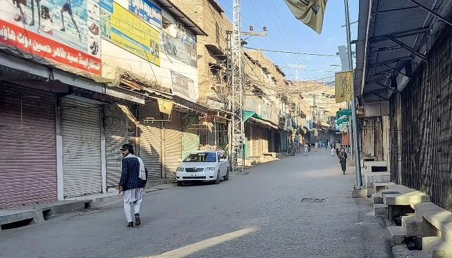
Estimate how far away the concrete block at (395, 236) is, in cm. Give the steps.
Opposite edges: (396, 225), (396, 244)
Physical size ≈ 30.6 cm
Apparent size = 244 - 225 = 19 px
Focal length ≈ 420 px
Depth = focal length × physical size / apparent size = 420 × 30.6 / 19 = 676.4 cm
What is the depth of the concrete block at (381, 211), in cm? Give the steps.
Opposite edges: (373, 209), (387, 209)
Physical size ≈ 32.6 cm
Apparent size = 387 - 373 = 14 px
Depth = focal length × physical size / apparent size = 420 × 32.6 / 14 = 978.0 cm
